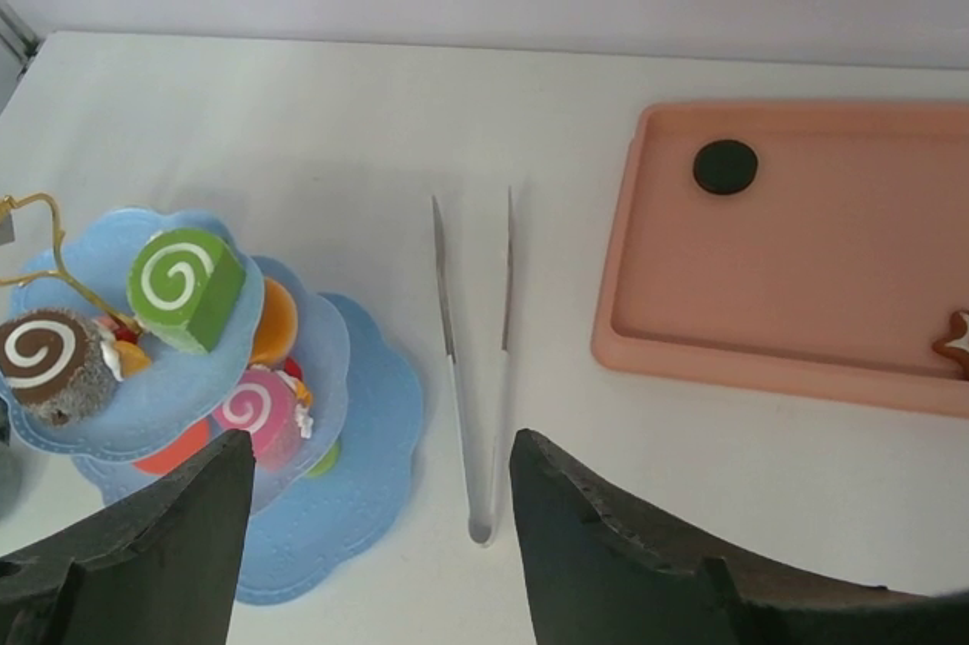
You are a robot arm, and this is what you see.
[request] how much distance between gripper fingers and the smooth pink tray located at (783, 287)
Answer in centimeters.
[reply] 44.5 cm
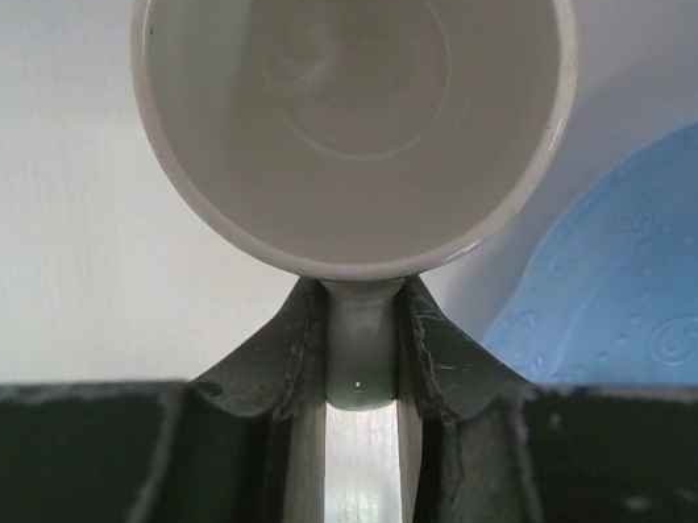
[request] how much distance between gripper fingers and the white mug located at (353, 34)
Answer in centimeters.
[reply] 6.2 cm
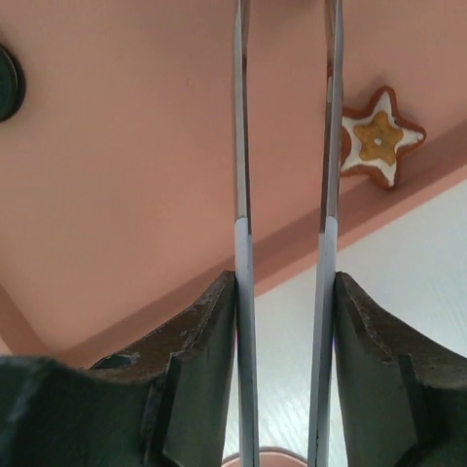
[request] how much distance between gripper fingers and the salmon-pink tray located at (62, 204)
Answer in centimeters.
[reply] 15.9 cm
